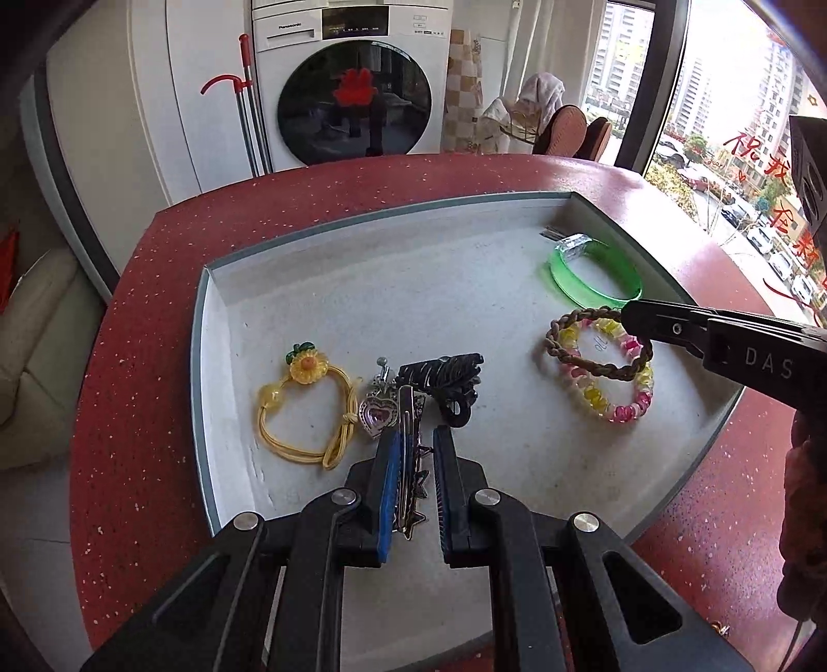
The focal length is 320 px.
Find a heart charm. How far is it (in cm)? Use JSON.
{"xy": [377, 414], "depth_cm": 13.9}
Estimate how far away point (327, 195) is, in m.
0.269
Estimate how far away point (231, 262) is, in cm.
16.1
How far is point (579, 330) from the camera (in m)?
0.174
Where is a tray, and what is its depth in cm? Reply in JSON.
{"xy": [423, 280], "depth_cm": 19.5}
